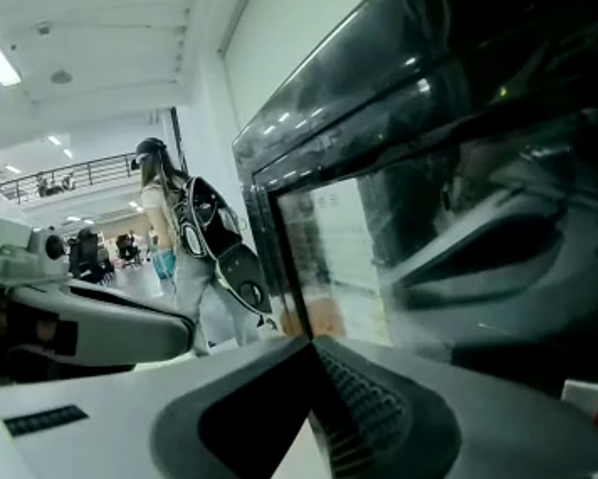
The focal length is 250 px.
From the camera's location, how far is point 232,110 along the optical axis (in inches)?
82.05

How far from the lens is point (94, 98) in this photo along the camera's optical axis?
2.362 meters

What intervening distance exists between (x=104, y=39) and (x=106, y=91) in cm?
99.6

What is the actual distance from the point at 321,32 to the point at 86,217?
7837mm

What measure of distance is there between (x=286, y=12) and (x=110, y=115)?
2848 millimetres

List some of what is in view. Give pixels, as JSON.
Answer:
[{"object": "reflective door", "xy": [531, 175]}]

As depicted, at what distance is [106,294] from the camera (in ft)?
0.554

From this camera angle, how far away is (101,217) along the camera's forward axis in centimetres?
600.3

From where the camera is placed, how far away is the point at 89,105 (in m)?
2.380

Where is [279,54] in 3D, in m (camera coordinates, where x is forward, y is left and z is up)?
(1.259, 0.126, 1.079)

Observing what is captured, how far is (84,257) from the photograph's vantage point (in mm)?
3145

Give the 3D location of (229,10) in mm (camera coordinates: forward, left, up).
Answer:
(1516, 586, 1789)

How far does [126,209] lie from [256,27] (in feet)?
22.659

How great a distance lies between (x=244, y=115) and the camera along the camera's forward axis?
76.14 inches

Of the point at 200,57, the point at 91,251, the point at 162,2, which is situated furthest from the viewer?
the point at 91,251

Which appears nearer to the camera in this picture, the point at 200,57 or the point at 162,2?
the point at 162,2

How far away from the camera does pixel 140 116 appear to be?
6.003 metres
